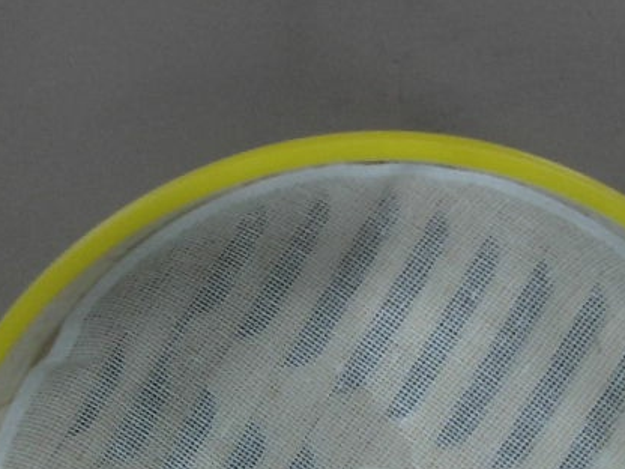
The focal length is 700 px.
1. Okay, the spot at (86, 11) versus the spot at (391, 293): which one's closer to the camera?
The spot at (391, 293)
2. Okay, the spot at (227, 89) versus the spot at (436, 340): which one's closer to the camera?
The spot at (436, 340)
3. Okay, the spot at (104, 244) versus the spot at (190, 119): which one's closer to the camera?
The spot at (104, 244)
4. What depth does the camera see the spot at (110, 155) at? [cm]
22.7 cm
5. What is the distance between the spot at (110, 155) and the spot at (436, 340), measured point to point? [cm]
11.8 cm
